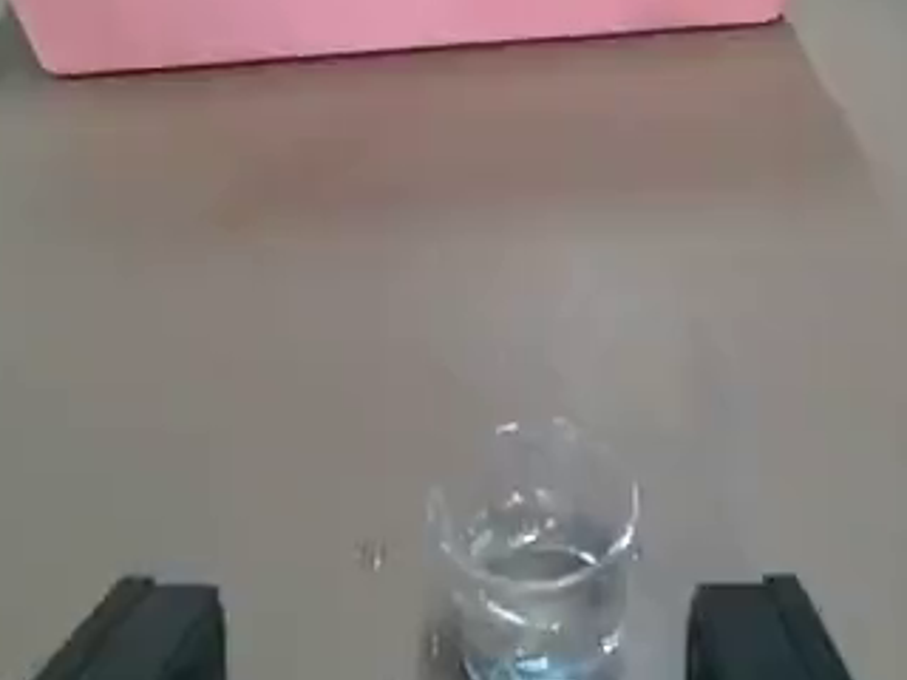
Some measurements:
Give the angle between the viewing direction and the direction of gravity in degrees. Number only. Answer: 47
